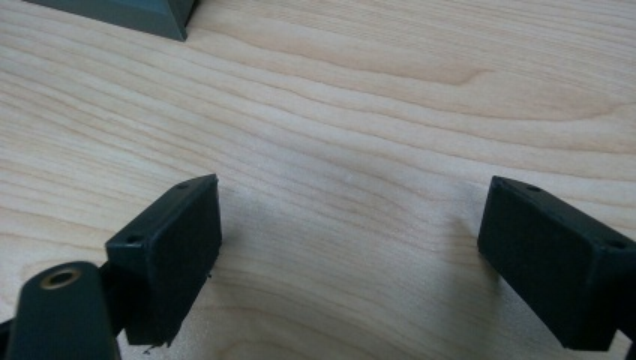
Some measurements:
I'd like to know the distance between pixel (x=495, y=48) and pixel (x=381, y=227). Give it in millimeters. No need to be exact. Answer in a sentence.
Answer:
The distance of pixel (x=495, y=48) from pixel (x=381, y=227) is about 99 mm.
Is the distance from the camera to pixel (x=489, y=98) greater than the distance to pixel (x=134, y=212)? Answer yes or no.
Answer:
Yes
Estimate the distance from the camera to pixel (x=495, y=48). Give it in millimeters. No need to be exact. Answer in a sentence.
Answer:
The image puts pixel (x=495, y=48) at a depth of 141 mm.
Which is farther out, pixel (x=227, y=137) or pixel (x=158, y=230)? Answer in a sentence.
Answer:
From the camera's viewpoint, the farther of pixel (x=227, y=137) and pixel (x=158, y=230) is pixel (x=227, y=137).
How far does pixel (x=381, y=227) lie from the point of view of this shot? Give it in millimeters. No need to be exact. Answer in a sentence.
Answer:
The depth of pixel (x=381, y=227) is 104 mm.
